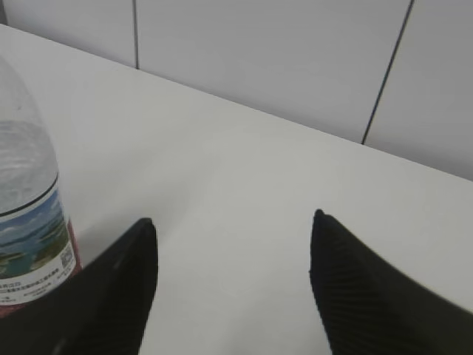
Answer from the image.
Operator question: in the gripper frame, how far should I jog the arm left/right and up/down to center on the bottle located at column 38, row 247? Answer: It's 4.2 inches left and 2.0 inches down.
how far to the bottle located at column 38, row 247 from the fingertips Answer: Distance is 5.4 inches.
